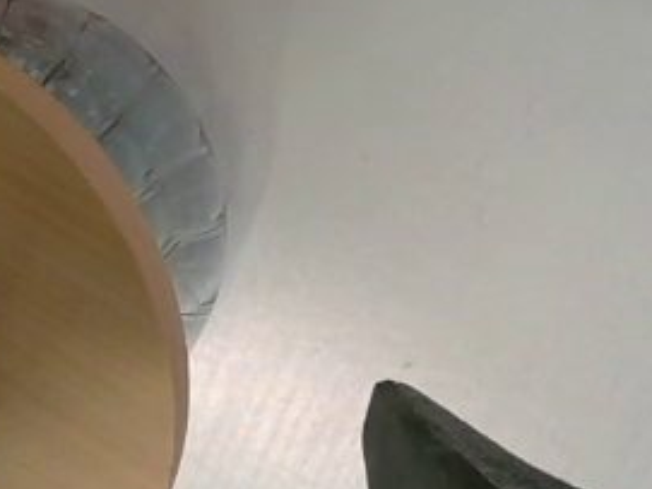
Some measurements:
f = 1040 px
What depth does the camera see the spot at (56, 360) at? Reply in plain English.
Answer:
The distance between the lens and the spot at (56, 360) is 15.1 centimetres.
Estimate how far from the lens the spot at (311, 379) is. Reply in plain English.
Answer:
The spot at (311, 379) appears at a camera distance of 26.5 centimetres.
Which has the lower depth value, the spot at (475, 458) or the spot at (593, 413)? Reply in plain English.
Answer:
Depth-wise, of the spot at (475, 458) and the spot at (593, 413), the nearer is the spot at (475, 458).
